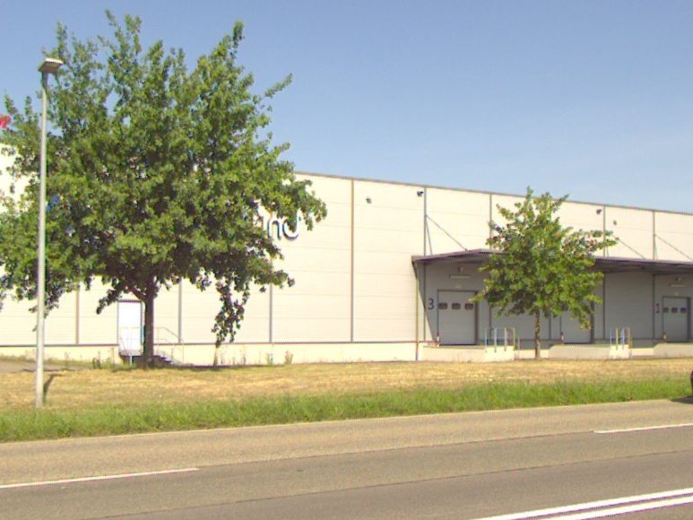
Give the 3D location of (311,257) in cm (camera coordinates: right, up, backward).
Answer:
(-188, 13, -4534)

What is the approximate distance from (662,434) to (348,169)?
36681 mm

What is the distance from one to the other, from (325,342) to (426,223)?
9377mm

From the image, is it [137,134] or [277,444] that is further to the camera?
[137,134]

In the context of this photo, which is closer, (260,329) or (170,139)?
(170,139)

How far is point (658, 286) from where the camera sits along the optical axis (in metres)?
62.3

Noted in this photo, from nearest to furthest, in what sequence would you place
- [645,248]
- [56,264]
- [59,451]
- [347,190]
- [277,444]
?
[59,451] → [277,444] → [56,264] → [347,190] → [645,248]

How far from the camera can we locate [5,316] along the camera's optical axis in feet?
117

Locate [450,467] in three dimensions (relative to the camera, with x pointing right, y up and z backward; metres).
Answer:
(0.92, -1.80, -8.09)

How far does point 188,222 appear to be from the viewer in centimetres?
1881

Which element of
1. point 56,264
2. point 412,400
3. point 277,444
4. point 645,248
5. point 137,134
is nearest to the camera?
point 277,444

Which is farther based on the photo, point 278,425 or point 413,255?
point 413,255

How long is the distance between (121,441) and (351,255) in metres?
37.6

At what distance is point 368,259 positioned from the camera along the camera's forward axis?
4755 cm

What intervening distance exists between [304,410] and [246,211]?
23.7 feet

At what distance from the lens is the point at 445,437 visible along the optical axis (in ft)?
33.8

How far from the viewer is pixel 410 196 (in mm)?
49513

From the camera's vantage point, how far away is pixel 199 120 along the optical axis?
20.0m

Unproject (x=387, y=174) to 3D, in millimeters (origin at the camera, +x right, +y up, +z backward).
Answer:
(2102, 4450, -48402)

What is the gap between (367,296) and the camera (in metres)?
47.4

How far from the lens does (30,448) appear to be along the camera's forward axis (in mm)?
8998

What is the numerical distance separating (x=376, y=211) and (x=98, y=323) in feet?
54.8

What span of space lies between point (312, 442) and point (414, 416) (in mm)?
3181
